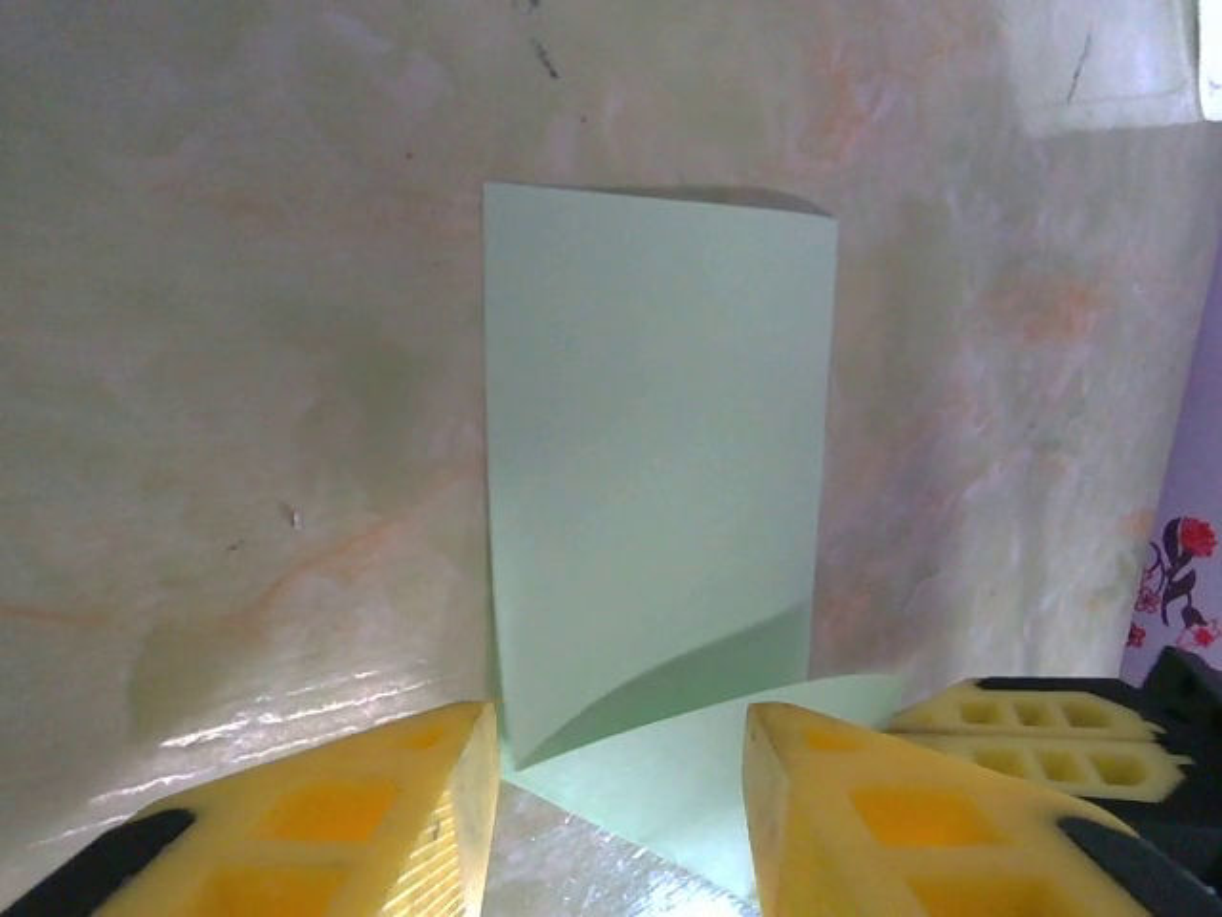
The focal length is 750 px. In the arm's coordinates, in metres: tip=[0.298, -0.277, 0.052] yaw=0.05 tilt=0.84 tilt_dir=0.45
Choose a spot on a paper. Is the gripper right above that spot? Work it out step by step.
Paper: at (659, 329)
Going straight down, the gripper lands at: (452, 606)
Gap right in the image ~ 0.047 m
Gap up in the image ~ 0.043 m
Image right, in the arm's axes = (cos(yaw), sin(yaw)) = (cos(0.05), sin(0.05)) = (0.999, 0.050)
Image up, in the arm's axes = (-sin(yaw), cos(yaw)) = (-0.050, 0.999)
Move = gap right * image right + gap up * image up = 0.047 * (0.999, 0.050) + 0.043 * (-0.050, 0.999) = (0.045, 0.045) m
Goal = tip + move = (0.298, -0.277) + (0.045, 0.045) = (0.343, -0.232) m
Length of the move = sqrt(0.045**2 + 0.045**2) = 0.064 m
Lined up (within 0.02 m)? 0.064 >= 0.02, so no
